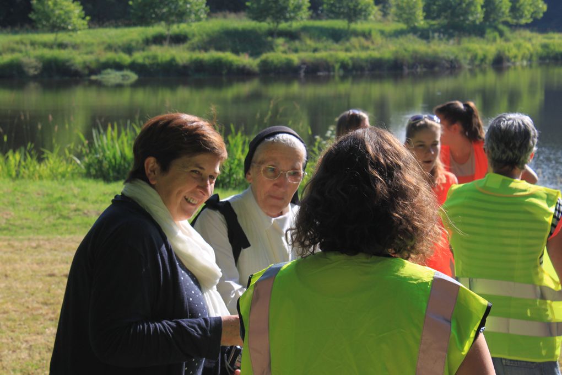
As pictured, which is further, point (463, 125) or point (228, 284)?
point (463, 125)

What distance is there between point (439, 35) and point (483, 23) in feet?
24.2

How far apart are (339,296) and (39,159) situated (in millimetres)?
14444

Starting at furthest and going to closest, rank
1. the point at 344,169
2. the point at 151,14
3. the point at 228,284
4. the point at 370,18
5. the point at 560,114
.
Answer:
1. the point at 370,18
2. the point at 151,14
3. the point at 560,114
4. the point at 228,284
5. the point at 344,169

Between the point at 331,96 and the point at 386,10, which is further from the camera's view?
the point at 386,10

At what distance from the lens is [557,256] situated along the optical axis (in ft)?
8.04

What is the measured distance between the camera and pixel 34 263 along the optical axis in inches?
229

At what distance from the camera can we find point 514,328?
2.48m

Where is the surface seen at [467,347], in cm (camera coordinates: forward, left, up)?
(129, -38, -32)

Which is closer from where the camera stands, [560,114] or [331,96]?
[560,114]

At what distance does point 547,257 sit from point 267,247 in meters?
1.13

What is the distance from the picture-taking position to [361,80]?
38.3 m

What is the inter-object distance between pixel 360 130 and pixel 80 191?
320 inches

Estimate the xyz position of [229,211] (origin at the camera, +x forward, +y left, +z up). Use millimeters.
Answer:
(2486, 202, -94)

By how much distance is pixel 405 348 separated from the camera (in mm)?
1297

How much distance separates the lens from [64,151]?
14602 millimetres

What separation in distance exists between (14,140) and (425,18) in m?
53.9

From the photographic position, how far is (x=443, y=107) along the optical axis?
4.57 metres

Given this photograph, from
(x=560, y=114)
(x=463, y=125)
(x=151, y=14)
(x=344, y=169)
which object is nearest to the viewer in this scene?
(x=344, y=169)

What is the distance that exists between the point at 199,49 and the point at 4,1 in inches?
818

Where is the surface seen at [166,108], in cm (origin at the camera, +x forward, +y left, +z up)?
(2378, 431, 296)

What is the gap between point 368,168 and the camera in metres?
1.41

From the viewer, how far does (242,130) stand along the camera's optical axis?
1730cm
